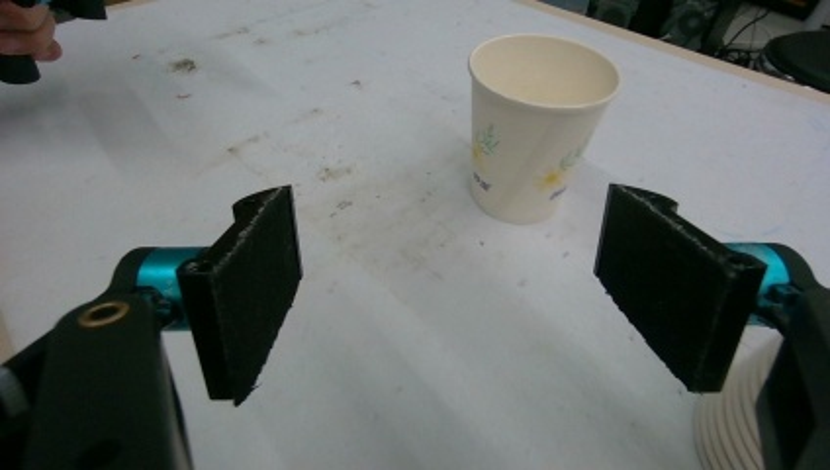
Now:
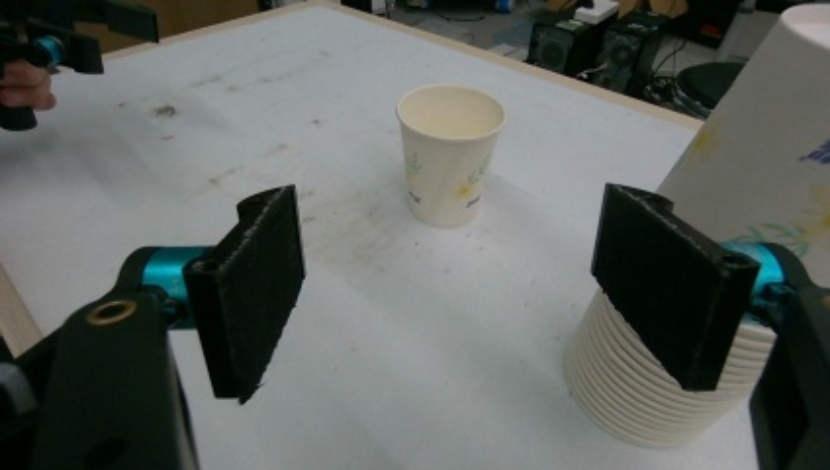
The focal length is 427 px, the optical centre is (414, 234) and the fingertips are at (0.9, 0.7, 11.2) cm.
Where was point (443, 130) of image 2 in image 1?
[534, 94]
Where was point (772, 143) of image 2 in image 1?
out of view
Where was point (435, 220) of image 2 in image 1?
[506, 213]
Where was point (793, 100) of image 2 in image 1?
out of view
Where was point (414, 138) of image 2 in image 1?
[492, 103]
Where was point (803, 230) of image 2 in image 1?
out of view
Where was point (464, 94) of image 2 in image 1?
[562, 48]
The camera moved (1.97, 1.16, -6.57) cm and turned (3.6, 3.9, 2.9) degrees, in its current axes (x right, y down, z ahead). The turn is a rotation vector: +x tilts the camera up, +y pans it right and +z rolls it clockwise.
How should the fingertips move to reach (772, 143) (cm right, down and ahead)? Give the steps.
Same point in image 1: out of view, so can't triangulate
Depth by eye ≈ 11.2 cm
Right of the camera = (x - centre x) · depth / focal length = (772 - 414) · 11.2 / 427 = 9.4 cm
Down from the camera = (y - centre y) · depth / focal length = (143 - 234) · 11.2 / 427 = -2.4 cm
From the fingertips = (right, down, depth) - fingertips = (9.4, -2.4, 11.2) - (0.9, 0.7, 11.2) = (8.5, -3.1, 0.0) cm
Would closing now pinch that exact spot? no
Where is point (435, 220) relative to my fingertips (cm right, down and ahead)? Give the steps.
Same point in image 1: (506, 213)
Lens distortion: small
Corrected for the turn = (506, 213) rotated by (-3.6, -3.9, -2.9) degrees = (475, 236)
Shift in x = 475 - 435 = 40 px
Pixels from centre = 475 - 414 = 61 px
Depth = (focal length · move right - pixels from centre · move ahead) / shift = (427 · 1.97 - 61 · (-6.57)) / 40 = (841.19 - (-400.77)) / 40 = 1241.96 / 40 = 31.0 cm
Right of the camera = (x - centre x) · depth / focal length = (435 - 414) · 31.0 / 427 = 1.5 cm
Down from the camera = (y - centre y) · depth / focal length = (220 - 234) · 31.0 / 427 = -1.0 cm
From the fingertips = (right, down, depth) - fingertips = (1.5, -1.0, 31.0) - (0.9, 0.7, 11.2) = (0.6, -1.7, 19.8) cm
Would closing now pinch that exact spot? no
